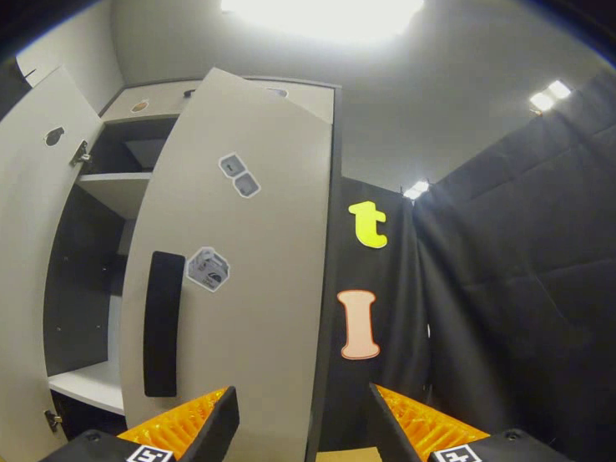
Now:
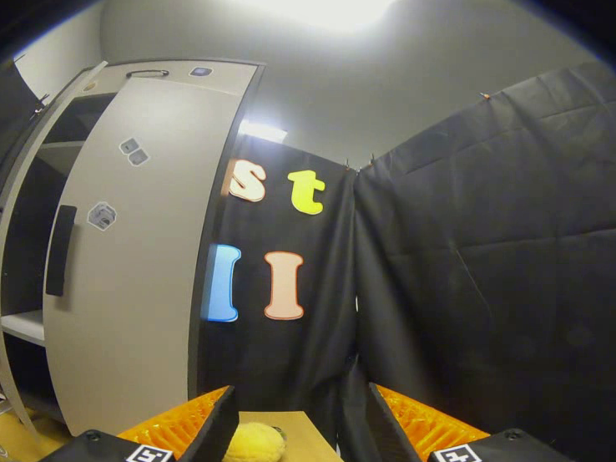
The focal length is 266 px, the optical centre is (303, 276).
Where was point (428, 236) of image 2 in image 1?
[503, 264]
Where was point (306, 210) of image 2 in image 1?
[372, 244]
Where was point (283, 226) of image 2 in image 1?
[351, 262]
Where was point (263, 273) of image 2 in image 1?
[337, 313]
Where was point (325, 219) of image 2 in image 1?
[390, 252]
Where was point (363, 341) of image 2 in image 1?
[439, 374]
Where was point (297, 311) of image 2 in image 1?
[374, 349]
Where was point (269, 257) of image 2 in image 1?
[341, 297]
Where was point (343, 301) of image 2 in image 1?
[416, 336]
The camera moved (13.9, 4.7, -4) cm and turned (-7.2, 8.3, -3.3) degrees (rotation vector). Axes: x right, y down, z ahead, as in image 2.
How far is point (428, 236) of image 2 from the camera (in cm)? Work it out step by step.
Match in image 1: (503, 264)
Lens distortion: too large to triangulate
Estimated depth ≈ 81.7 cm
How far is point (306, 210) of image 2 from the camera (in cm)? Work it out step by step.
Match in image 1: (372, 244)
Lens distortion: too large to triangulate
Estimated depth ≈ 115.4 cm
